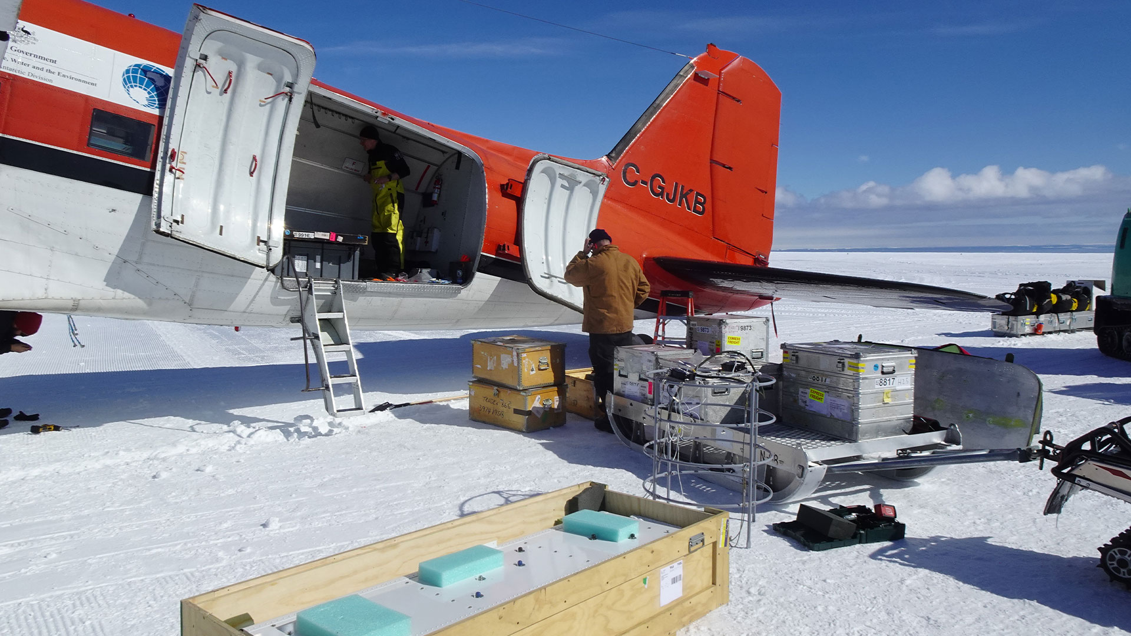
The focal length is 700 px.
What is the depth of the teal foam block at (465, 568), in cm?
287.1
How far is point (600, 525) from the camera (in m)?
3.359
